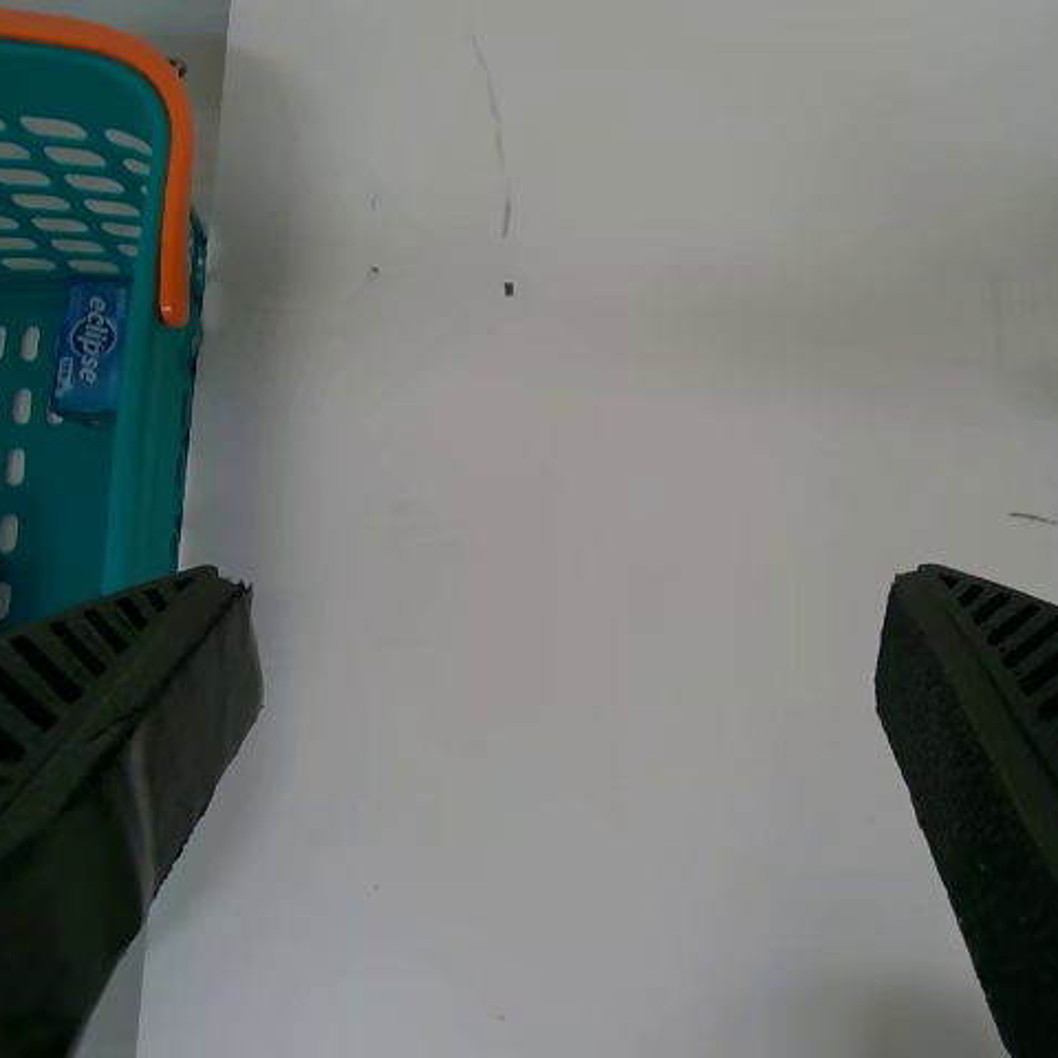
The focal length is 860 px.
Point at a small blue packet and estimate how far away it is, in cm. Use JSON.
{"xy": [89, 349], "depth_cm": 46.5}
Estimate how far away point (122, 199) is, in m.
0.417
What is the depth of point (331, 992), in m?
0.324
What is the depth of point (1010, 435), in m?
0.394
